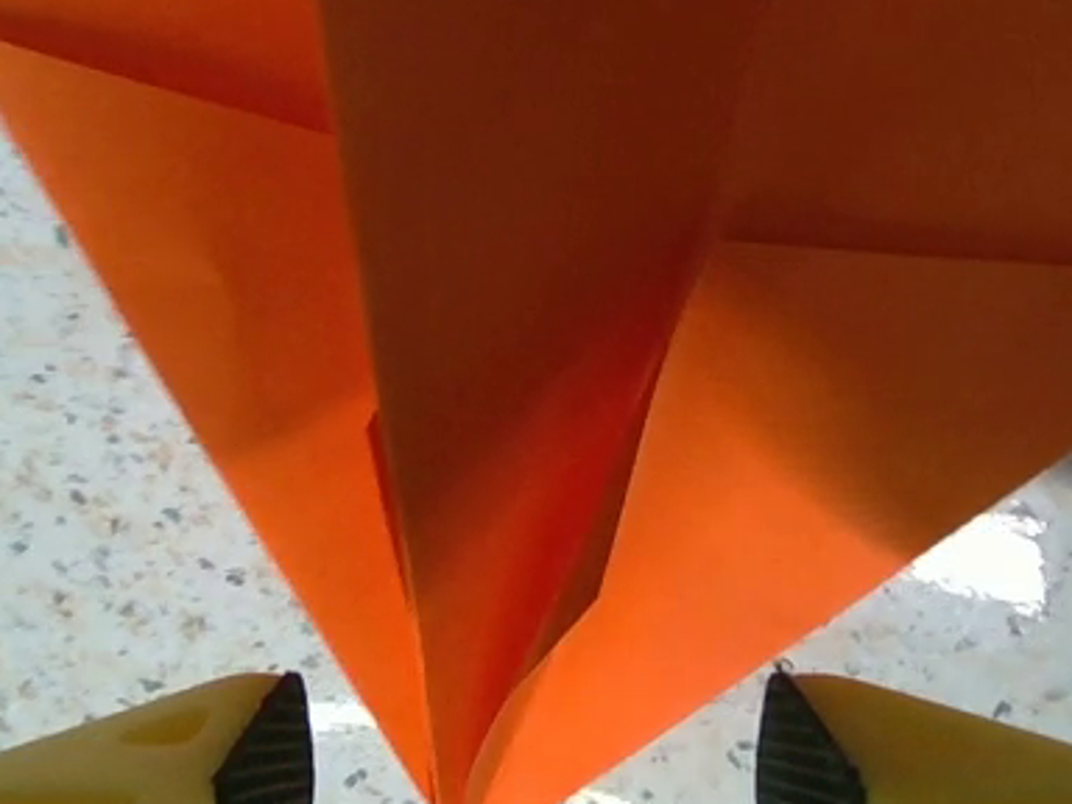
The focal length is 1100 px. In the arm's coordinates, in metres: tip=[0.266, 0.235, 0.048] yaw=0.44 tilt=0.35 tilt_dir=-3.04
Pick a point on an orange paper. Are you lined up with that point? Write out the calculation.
Orange paper: at (640, 113)
Spot straight below the gripper: (622, 546)
Error right in the image ≈ 0.004 m
Error up in the image ≈ 0.050 m
Image right, in the arm's axes = (cos(yaw), sin(yaw)) = (cos(0.44), sin(0.44)) = (0.905, 0.426)
Image up, in the arm's axes = (-sin(yaw), cos(yaw)) = (-0.426, 0.905)
Move = error right · image right + error up · image up = 0.004 · (0.905, 0.426) + 0.050 · (-0.426, 0.905) = (-0.018, 0.047) m
Target = tip + move = (0.266, 0.235) + (-0.018, 0.047) = (0.248, 0.282) m
Distance to move = √((-0.018)² + 0.047²) = 0.050 m
Lined up (within 0.02 m)? 0.050 ≥ 0.02, so no
